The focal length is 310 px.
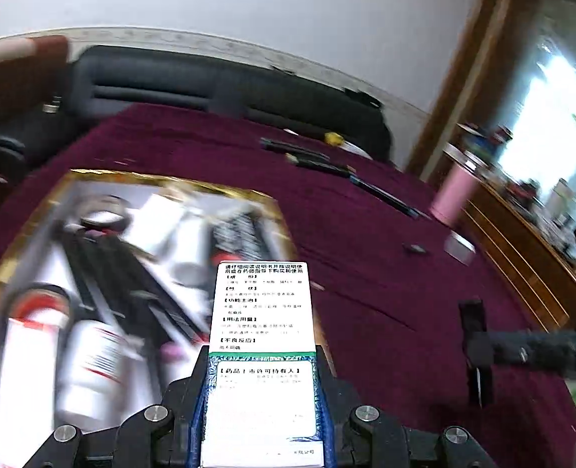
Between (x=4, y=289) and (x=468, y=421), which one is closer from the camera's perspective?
(x=4, y=289)

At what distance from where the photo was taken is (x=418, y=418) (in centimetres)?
21.5

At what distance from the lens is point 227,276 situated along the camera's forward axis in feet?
0.353

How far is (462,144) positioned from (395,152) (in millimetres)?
711

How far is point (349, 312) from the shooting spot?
0.979 feet

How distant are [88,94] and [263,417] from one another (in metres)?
1.670

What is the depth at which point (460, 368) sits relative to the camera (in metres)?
0.287

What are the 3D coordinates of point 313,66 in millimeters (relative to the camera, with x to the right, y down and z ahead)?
(168, -999, 1635)

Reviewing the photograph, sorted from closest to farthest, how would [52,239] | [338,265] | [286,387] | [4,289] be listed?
[286,387], [4,289], [52,239], [338,265]

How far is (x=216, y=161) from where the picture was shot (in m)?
0.492

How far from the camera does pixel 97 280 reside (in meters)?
0.200

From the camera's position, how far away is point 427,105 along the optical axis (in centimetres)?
183.5

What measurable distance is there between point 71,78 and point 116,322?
1620mm

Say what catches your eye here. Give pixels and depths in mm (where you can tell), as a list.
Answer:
- medicine box (263, 365): 84 mm
- sofa (206, 84): 1371 mm
- gold-rimmed tray (177, 182)
- desk (357, 250): 407 mm

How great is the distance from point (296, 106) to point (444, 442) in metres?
1.657

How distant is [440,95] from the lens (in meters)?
1.598

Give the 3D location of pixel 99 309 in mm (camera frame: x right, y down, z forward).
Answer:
(-132, 50, 181)

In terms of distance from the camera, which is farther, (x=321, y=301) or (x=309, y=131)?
(x=309, y=131)
